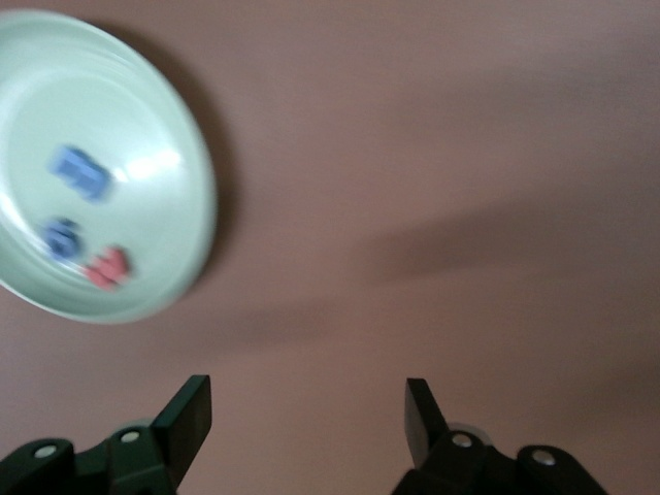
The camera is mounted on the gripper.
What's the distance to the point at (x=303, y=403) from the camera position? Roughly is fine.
roughly 32 centimetres
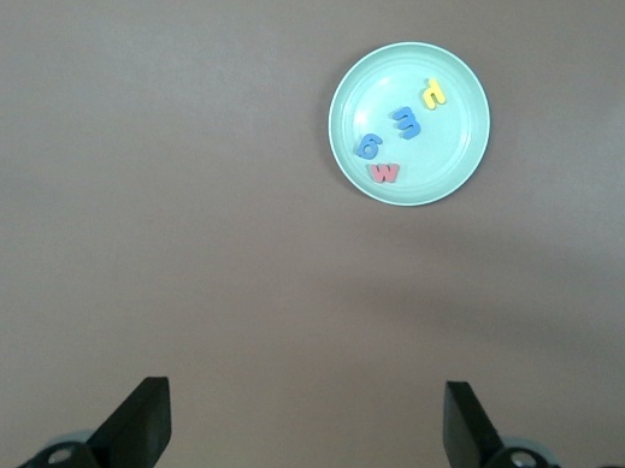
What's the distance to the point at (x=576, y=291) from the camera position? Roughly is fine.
roughly 62 centimetres
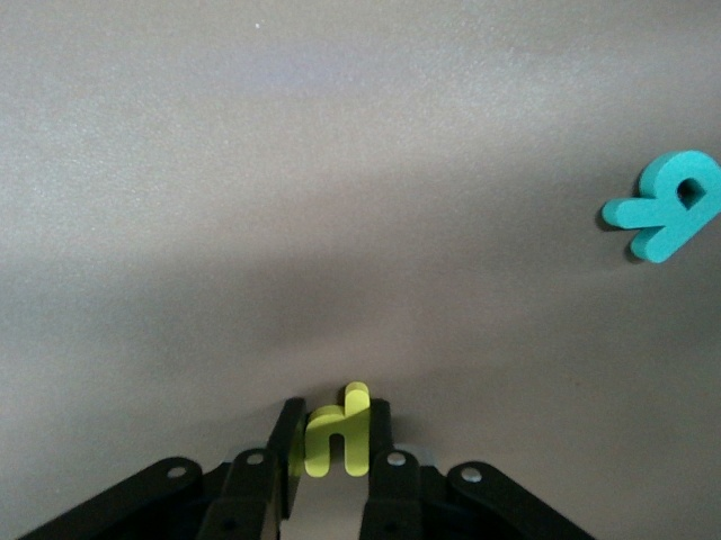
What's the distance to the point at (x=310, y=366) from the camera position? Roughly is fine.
roughly 15 centimetres
